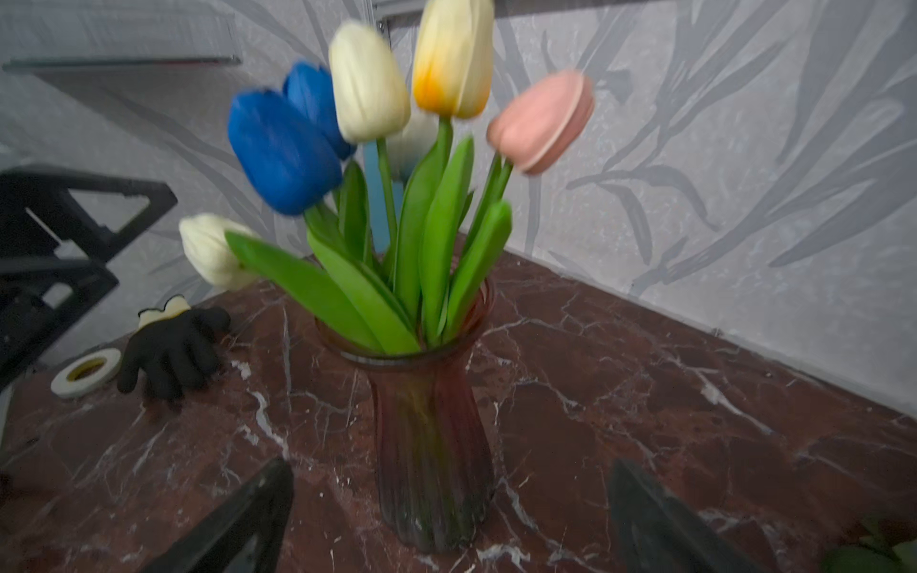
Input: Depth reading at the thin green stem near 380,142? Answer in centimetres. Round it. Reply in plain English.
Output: The distance from the camera to the thin green stem near 380,142 is 15 cm.
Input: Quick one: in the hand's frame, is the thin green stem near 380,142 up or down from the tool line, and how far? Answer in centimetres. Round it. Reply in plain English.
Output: In the end effector frame, the vertical misalignment between the approach axis and the thin green stem near 380,142 is 8 cm up.
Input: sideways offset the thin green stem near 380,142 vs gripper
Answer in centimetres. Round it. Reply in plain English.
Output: Laterally, the thin green stem near 380,142 lies away from the gripper tips by 3 cm to the left.
